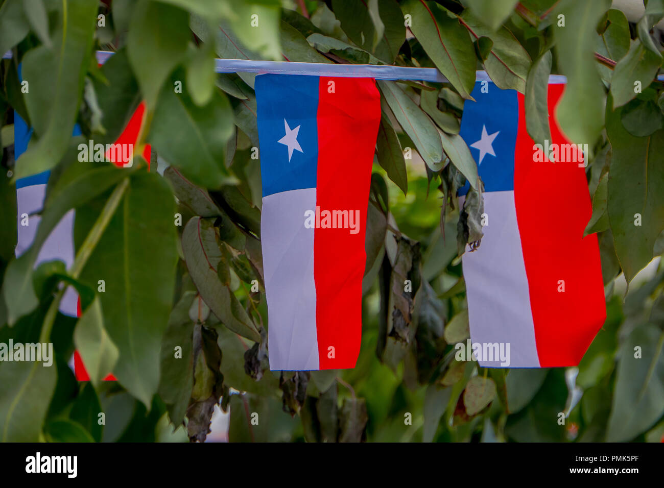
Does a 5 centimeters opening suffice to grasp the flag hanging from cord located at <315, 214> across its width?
no
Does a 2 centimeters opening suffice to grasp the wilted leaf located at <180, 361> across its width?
no
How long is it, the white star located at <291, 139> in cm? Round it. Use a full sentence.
Taking its longest dimension, the white star located at <291, 139> measures about 4 centimeters.
